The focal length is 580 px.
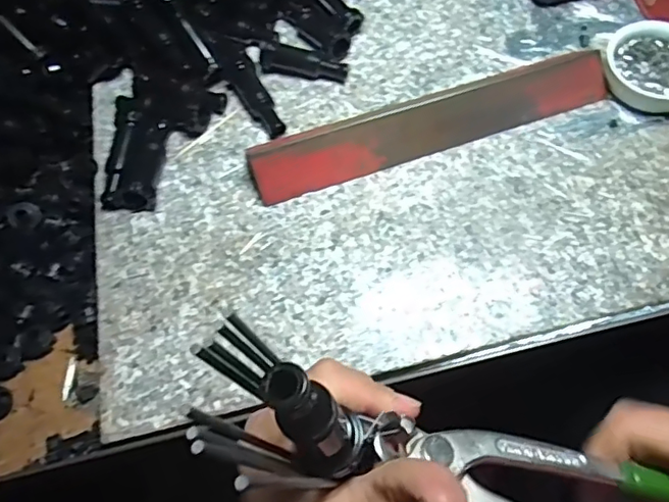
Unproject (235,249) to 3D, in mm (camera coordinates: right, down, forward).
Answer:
(-62, -1, 376)

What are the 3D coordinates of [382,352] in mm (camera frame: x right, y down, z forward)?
(29, 59, 338)

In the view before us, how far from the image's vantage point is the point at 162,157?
0.403 m

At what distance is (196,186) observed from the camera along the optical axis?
0.401 metres

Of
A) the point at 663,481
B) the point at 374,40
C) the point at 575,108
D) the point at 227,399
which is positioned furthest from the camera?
the point at 374,40

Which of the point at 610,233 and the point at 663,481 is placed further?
the point at 610,233

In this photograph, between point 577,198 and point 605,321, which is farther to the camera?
point 577,198

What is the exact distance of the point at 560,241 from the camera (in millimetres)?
363

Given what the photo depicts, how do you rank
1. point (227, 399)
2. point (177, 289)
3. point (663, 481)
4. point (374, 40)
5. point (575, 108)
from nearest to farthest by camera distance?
point (663, 481), point (227, 399), point (177, 289), point (575, 108), point (374, 40)

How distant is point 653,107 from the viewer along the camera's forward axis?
0.391m

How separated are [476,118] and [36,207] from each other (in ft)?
0.991

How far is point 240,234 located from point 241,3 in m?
0.199

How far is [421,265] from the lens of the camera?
361 millimetres

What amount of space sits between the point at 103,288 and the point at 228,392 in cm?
10.7

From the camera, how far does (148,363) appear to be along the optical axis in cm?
34.7

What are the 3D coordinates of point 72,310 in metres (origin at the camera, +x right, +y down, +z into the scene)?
(-0.160, 0.036, 0.376)

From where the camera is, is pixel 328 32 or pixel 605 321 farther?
pixel 328 32

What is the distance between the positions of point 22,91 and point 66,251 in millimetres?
134

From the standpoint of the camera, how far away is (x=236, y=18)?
1.486 feet

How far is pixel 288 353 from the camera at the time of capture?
0.342 metres

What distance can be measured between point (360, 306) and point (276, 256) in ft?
0.207

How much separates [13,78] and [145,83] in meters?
0.095

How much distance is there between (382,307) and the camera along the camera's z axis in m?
0.350
